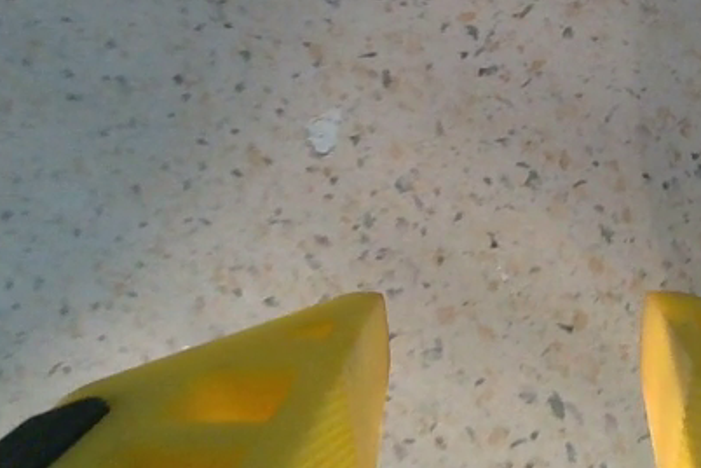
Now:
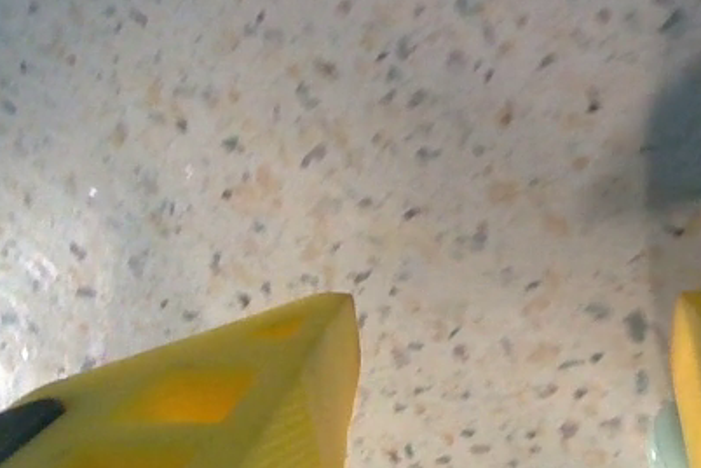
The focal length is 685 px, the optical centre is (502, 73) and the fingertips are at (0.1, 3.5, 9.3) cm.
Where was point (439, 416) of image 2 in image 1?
out of view
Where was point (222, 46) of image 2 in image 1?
[257, 233]
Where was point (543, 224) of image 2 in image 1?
[477, 333]
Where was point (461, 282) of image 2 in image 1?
[431, 385]
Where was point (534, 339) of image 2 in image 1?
[488, 425]
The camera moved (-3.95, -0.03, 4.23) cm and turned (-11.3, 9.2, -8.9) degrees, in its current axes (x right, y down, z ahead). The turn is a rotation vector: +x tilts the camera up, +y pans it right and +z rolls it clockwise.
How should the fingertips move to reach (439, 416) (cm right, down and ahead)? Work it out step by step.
Match in image 1: out of view, so can't triangulate
Estimated depth ≈ 11.0 cm
Right of the camera = (x - centre x) × depth / focal length = (439 - 502) × 11.0 / 685 = -1.0 cm
Down from the camera = (y - centre y) × depth / focal length = (416 - 73) × 11.0 / 685 = 5.5 cm
From the fingertips = (right, down, depth) - fingertips = (-1.0, 5.5, 11.0) - (0.1, 3.5, 9.3) = (-1.1, 2.0, 1.7) cm
Between the fingers? no
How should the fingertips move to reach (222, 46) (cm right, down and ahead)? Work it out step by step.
Match in image 1: (257, 233)
Lens distortion: small
Without the rotation = (257, 233) rotated by (11.3, -9.2, 8.9) degrees = (118, 52)
Parallax in x = 118 - 222 = -104 px
Pixels from centre = 118 - 502 = -384 px
Depth = (focal length × move right - pixels from centre × move ahead) / parallax = (685 × (-3.95) - (-384) × 4.23) / (-104) = (-2705.75 - (-1624.32)) / (-104) = -1081.43 / (-104) = 10.4 cm
Right of the camera = (x - centre x) × depth / focal length = (222 - 502) × 10.4 / 685 = -4.3 cm
Down from the camera = (y - centre y) × depth / focal length = (46 - 73) × 10.4 / 685 = -0.4 cm
From the fingertips = (right, down, depth) - fingertips = (-4.3, -0.4, 10.4) - (0.1, 3.5, 9.3) = (-4.4, -3.9, 1.1) cm
Between the fingers? no
